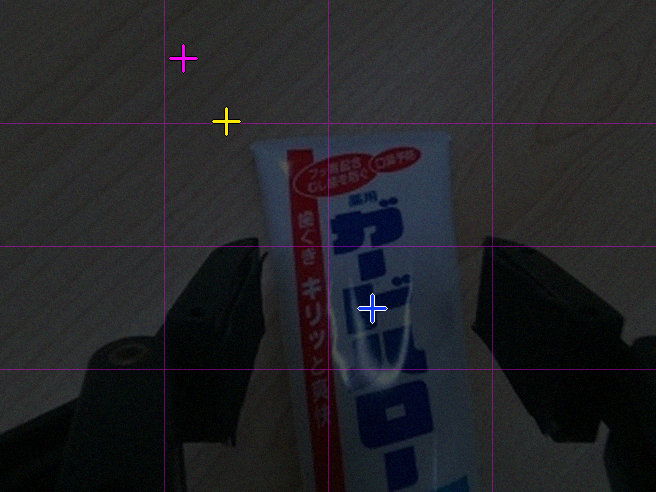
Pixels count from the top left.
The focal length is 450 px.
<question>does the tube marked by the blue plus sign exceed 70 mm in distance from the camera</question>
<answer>yes</answer>
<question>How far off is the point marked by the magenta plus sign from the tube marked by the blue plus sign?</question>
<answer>The estimated distance from the point marked by the magenta plus sign to the tube marked by the blue plus sign is 104 mm.</answer>
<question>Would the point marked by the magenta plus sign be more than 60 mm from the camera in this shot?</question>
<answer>yes</answer>
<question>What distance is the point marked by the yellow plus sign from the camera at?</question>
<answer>The photo places the point marked by the yellow plus sign at a depth of 144 mm.</answer>
